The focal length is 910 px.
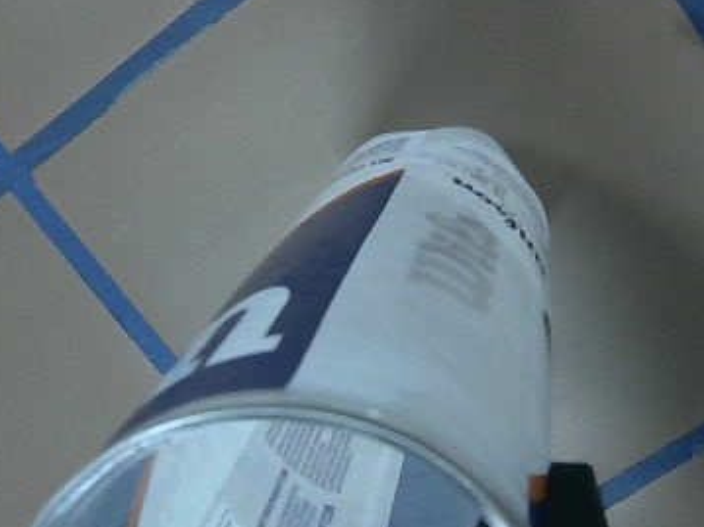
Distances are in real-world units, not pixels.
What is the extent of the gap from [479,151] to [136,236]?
0.15m

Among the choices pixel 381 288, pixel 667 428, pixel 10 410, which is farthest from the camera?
pixel 10 410

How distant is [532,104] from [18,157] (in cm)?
19.6

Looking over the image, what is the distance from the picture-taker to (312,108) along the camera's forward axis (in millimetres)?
332

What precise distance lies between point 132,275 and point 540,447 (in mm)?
242

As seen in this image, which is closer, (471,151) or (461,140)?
(471,151)

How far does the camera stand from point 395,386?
0.465ft

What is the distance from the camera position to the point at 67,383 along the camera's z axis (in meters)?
0.39

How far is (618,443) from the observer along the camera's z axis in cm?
34.8

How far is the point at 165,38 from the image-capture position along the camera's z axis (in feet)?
1.10

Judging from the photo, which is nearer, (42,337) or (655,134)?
(655,134)

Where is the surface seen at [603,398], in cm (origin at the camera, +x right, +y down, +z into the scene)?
(9.6, 5.2, 34.3)

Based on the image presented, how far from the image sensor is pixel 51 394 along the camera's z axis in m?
0.39

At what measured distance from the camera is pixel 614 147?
312mm

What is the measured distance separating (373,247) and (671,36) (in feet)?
0.56

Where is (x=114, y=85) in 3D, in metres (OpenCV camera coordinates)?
(-0.087, -0.066, 0.345)

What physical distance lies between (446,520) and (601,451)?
178 mm

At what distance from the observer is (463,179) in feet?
0.76

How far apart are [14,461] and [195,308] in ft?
0.36

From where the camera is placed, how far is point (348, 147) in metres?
0.33

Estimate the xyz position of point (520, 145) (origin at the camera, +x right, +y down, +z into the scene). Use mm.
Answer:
(60, -42, 319)

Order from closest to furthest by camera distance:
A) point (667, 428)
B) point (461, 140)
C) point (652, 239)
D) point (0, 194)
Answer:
point (461, 140), point (652, 239), point (667, 428), point (0, 194)
